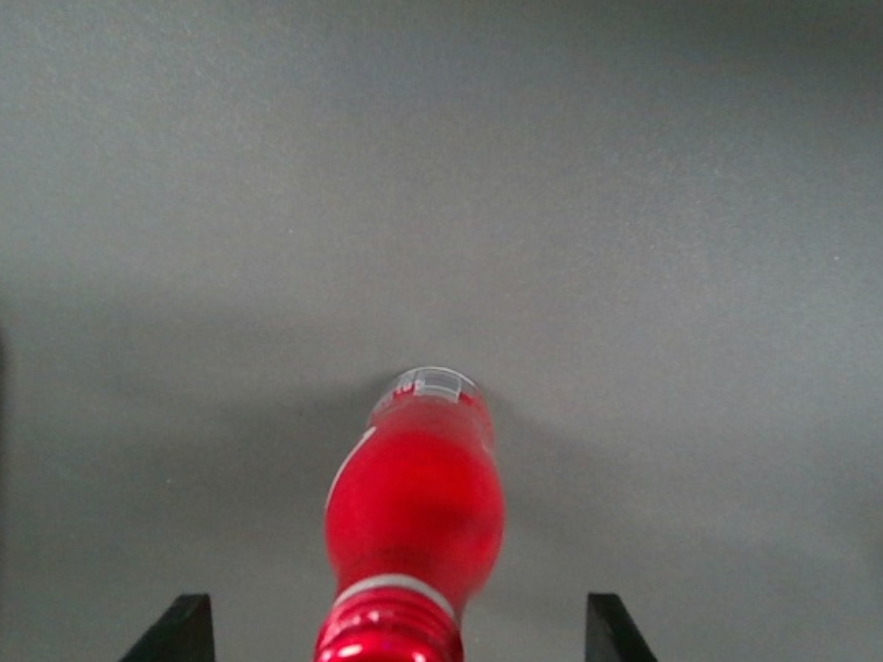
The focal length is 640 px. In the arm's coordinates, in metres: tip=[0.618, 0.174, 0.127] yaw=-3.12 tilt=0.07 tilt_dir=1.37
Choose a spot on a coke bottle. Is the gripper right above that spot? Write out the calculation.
Coke bottle: pixel (411, 567)
Spot straight below the gripper: (392, 605)
Gap right in the image ≈ 0.005 m
Gap up in the image ≈ 0.020 m
Image right, in the arm's axes = (cos(yaw), sin(yaw)) = (cos(-3.12), sin(-3.12)) = (-1.000, -0.022)
Image up, in the arm's axes = (-sin(yaw), cos(yaw)) = (0.022, -1.000)
Move = gap right * image right + gap up * image up = 0.005 * (-1.000, -0.022) + 0.020 * (0.022, -1.000) = (-0.005, -0.020) m
Goal = tip + move = (0.618, 0.174) + (-0.005, -0.020) = (0.613, 0.154) m
Length of the move = sqrt((-0.005)^2 + (-0.020)^2) = 0.021 m
Lined up (within 0.02 m)? 0.021 >= 0.02, so no
